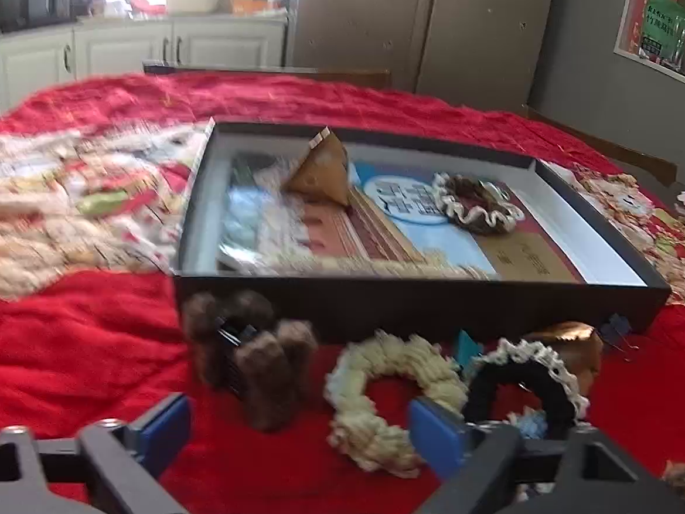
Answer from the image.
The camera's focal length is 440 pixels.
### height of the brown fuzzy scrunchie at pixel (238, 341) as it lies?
3.7 cm.

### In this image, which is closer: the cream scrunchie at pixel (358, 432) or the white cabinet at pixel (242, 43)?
The cream scrunchie.

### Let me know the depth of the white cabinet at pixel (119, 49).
147.8 cm.

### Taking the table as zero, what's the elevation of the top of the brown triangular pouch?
4.7 cm.

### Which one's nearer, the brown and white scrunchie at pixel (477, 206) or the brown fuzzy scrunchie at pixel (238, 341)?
The brown fuzzy scrunchie.

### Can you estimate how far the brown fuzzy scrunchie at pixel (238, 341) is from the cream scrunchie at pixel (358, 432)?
5.6 cm.

